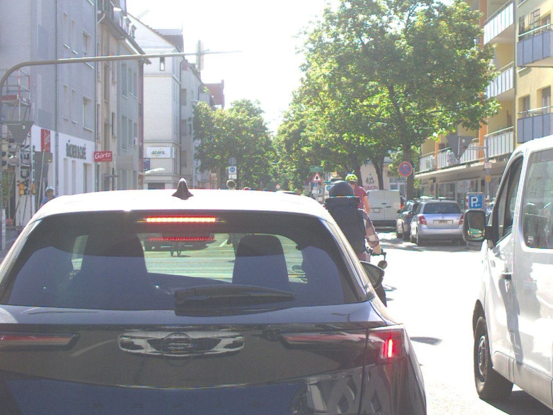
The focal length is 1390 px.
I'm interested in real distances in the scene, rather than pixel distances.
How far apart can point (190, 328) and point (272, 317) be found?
0.29m

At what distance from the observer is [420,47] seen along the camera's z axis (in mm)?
52138

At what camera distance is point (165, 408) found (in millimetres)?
4528

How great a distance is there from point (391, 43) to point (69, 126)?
1278cm

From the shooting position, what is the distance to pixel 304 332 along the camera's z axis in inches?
180

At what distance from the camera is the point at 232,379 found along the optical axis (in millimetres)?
4482

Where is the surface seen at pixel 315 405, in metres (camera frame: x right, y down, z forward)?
(0.13, 0.65, 4.58)

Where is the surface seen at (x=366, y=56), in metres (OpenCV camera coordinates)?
(3.53, -5.87, 54.36)

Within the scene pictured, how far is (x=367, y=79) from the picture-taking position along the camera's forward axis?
180 ft

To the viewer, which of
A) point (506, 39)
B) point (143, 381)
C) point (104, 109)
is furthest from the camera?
point (506, 39)

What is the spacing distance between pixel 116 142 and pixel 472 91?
20251mm

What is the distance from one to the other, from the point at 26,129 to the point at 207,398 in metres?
36.3

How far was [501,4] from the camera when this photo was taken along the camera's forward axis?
6814cm

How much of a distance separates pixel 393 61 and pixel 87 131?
42.0 ft

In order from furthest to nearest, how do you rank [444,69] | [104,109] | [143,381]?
[104,109] > [444,69] > [143,381]

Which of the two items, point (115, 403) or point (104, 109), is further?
point (104, 109)

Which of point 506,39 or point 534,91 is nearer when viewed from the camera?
point 534,91

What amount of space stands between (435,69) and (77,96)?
46.3ft

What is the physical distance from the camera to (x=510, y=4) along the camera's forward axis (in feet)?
223

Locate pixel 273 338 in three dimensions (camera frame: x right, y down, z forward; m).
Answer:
(-0.01, 0.43, 4.56)

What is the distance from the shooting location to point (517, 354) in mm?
9265

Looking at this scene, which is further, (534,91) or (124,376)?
(534,91)

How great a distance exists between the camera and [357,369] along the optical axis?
4.63 m
